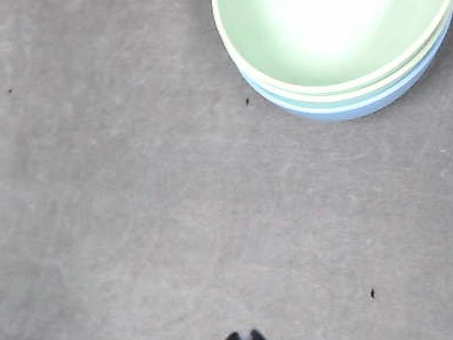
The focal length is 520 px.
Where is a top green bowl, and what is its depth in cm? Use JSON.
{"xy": [309, 30], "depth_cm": 35.3}
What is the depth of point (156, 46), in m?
0.416
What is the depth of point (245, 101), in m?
0.385
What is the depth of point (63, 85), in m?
0.435
